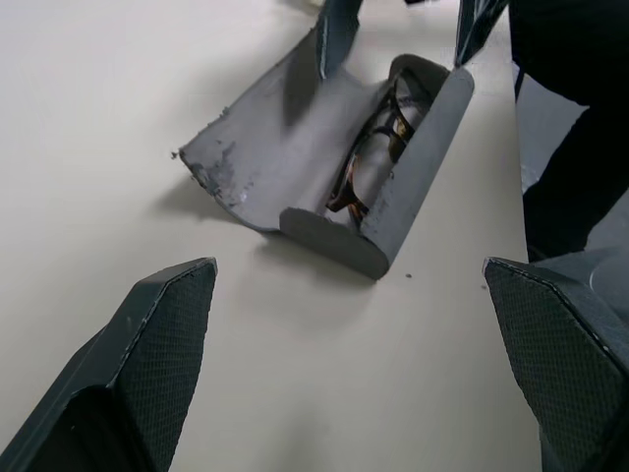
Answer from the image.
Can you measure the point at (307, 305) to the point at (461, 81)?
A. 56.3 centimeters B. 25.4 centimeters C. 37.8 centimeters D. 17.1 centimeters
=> D
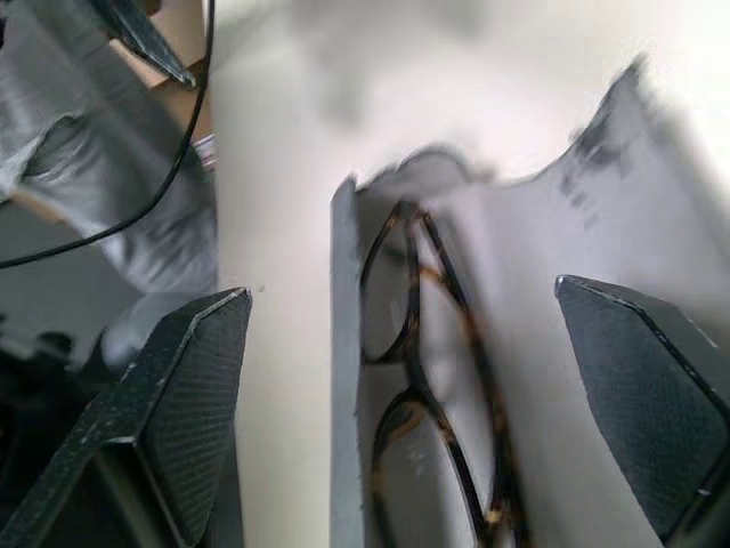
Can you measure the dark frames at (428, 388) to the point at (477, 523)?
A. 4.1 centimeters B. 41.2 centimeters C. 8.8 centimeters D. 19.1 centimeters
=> A
